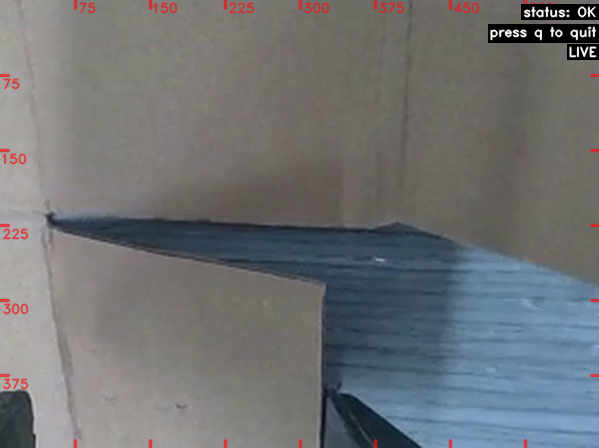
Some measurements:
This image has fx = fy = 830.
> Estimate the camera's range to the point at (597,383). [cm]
About 15.0 centimeters.
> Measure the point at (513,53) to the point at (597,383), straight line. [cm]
That's roughly 6.1 centimeters.
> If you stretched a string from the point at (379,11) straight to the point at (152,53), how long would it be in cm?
Close to 3.7 centimeters.
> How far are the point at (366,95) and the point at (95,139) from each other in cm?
I'd say 4.7 centimeters.
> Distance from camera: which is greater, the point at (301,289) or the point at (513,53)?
The point at (301,289), by depth.
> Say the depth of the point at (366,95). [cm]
13.5 centimeters or so.
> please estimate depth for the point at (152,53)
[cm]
About 13.8 centimeters.
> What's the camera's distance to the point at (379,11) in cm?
It's about 13.1 centimeters away.
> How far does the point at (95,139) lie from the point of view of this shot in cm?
14.5 centimeters or so.
